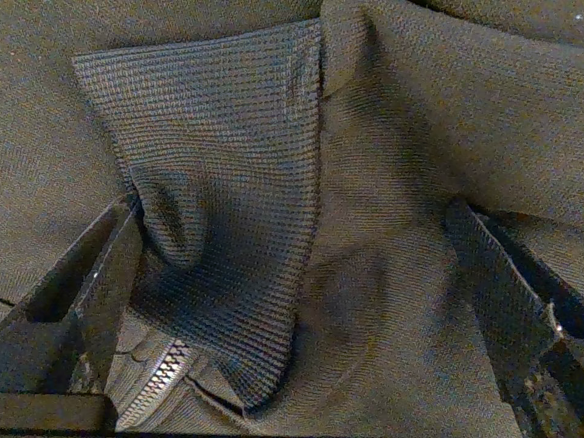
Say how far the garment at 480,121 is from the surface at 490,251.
3.2 cm

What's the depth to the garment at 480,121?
9.8 cm

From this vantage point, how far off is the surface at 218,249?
10.6 cm

